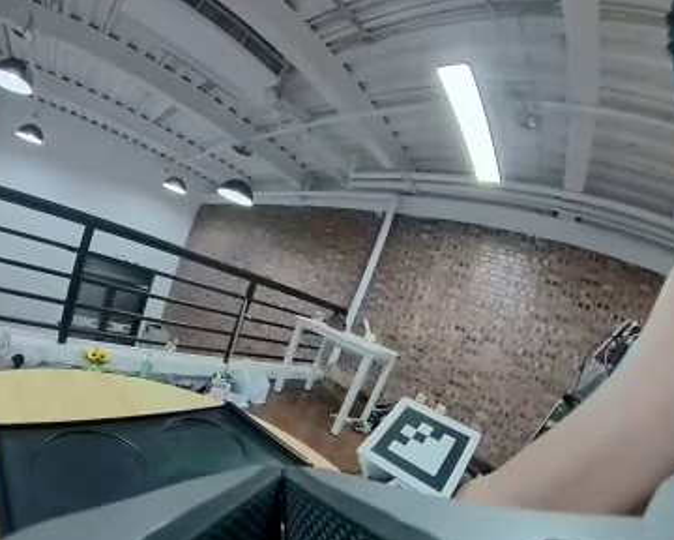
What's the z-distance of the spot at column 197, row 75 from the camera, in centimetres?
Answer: approx. 375.6 centimetres
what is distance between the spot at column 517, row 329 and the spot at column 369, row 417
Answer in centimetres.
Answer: approx. 254.0 centimetres
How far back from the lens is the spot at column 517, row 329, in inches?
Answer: approx. 154.2 inches
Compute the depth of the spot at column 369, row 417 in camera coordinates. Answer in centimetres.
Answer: approx. 351.7 centimetres
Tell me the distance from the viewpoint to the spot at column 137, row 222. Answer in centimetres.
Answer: approx. 517.2 centimetres
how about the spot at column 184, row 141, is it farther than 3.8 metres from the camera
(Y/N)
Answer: Y
